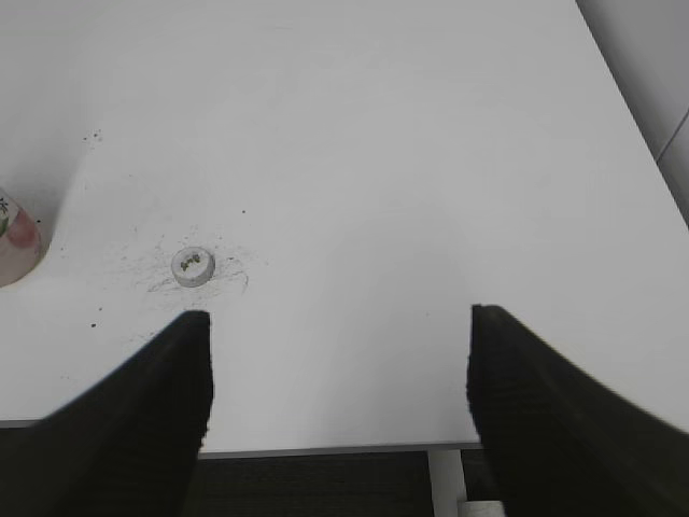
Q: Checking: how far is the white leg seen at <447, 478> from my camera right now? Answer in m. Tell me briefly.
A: Somewhere near 1.102 m.
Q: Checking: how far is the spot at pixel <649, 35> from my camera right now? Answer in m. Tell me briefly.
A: Somewhere near 0.496 m.
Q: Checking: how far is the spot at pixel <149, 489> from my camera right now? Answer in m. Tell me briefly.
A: Somewhere near 0.086 m.
